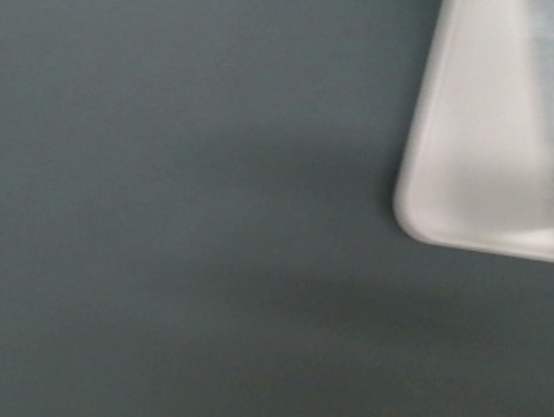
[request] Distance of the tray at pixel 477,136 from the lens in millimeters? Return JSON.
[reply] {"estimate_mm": 451}
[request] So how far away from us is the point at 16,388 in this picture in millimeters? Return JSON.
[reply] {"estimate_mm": 499}
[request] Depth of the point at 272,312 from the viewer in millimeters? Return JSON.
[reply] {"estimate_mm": 488}
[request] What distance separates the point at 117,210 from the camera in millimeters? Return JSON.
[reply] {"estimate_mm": 456}
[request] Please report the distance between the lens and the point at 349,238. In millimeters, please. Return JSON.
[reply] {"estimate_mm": 472}
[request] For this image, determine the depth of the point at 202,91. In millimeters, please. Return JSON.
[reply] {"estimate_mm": 433}
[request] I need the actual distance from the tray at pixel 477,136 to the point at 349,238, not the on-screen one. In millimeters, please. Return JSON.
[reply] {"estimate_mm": 113}
